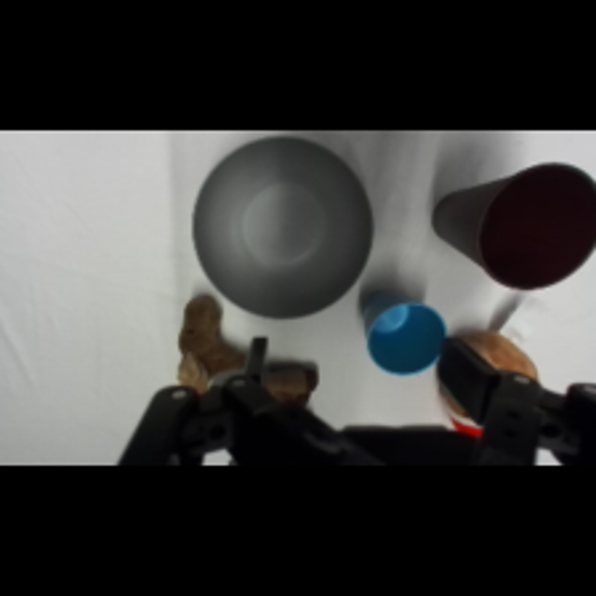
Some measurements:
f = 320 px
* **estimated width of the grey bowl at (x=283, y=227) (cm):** 17.4
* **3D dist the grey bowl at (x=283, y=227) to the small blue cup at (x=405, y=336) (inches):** 7.5
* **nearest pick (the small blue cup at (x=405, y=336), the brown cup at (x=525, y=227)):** brown cup
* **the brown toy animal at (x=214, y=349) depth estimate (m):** 0.376
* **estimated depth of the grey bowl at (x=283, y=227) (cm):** 36.4
